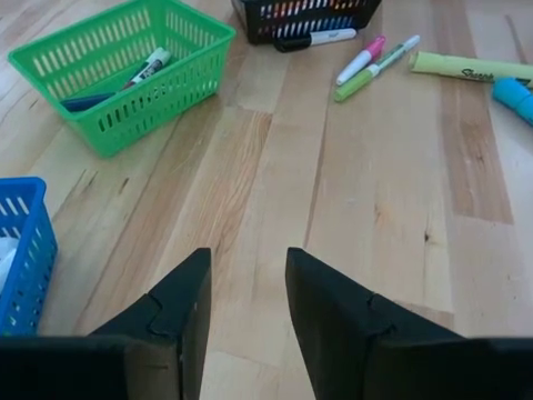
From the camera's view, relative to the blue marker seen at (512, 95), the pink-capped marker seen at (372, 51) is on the left.
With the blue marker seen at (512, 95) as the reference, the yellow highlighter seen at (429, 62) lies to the left in the picture.
